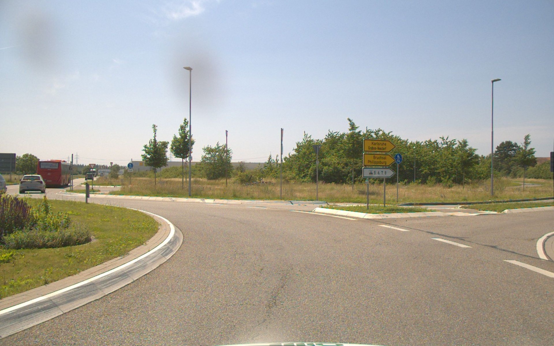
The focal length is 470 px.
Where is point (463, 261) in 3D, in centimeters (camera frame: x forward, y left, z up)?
(848, -332, -158)

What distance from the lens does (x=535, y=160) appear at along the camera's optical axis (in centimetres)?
4784

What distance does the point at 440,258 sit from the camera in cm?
882

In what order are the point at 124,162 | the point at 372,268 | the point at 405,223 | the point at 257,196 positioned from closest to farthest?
the point at 372,268 → the point at 405,223 → the point at 257,196 → the point at 124,162

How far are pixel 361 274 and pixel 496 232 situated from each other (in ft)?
25.0

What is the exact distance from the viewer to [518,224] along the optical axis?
15893 mm

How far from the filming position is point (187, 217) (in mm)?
15762

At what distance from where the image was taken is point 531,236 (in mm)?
12645

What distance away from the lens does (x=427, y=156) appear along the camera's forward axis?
66305mm

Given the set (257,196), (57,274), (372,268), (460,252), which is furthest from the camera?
(257,196)

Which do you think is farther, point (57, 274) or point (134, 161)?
point (134, 161)

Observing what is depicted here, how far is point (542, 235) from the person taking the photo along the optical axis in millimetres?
12927

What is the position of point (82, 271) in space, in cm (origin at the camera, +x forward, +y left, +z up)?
(629, 268, -130)

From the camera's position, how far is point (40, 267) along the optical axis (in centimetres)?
645

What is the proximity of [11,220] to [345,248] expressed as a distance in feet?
20.6

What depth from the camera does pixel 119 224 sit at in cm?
1127

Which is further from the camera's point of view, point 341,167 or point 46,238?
point 341,167

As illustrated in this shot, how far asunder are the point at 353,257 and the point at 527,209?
17.0 meters

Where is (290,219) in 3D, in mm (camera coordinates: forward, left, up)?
(15667, -308, -1584)

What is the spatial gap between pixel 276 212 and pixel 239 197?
11531 millimetres

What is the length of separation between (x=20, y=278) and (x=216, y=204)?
58.7 feet

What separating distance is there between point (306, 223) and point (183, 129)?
22.6 meters

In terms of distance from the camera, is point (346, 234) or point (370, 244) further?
point (346, 234)
